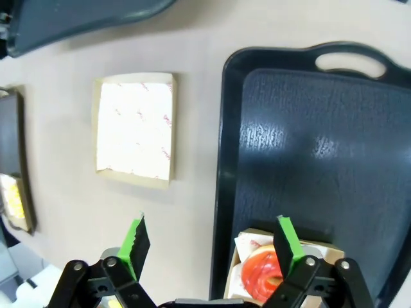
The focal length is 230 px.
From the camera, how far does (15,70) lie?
16.66 inches

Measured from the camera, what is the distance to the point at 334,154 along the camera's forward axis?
23.9 cm

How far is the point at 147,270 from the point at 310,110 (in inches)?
14.37

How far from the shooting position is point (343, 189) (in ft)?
0.79

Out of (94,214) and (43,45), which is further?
(94,214)

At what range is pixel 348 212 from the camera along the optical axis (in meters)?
0.24

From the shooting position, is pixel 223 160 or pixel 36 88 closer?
pixel 223 160

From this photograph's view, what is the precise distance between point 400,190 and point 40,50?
27.02 inches

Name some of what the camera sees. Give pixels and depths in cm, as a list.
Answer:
- box [135, 128]: 32.3 cm

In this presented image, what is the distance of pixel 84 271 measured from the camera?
3.30 inches

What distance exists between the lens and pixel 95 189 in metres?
0.38

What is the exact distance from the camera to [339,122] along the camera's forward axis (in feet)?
0.76

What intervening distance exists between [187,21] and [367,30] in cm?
22.9

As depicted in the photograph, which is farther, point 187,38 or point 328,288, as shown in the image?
point 187,38

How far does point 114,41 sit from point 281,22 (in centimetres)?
24.3

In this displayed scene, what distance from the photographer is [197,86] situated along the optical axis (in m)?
0.28

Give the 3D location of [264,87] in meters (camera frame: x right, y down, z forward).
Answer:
(0.066, -0.083, 0.252)

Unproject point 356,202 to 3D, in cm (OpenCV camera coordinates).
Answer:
(18.2, 5.2, 23.9)
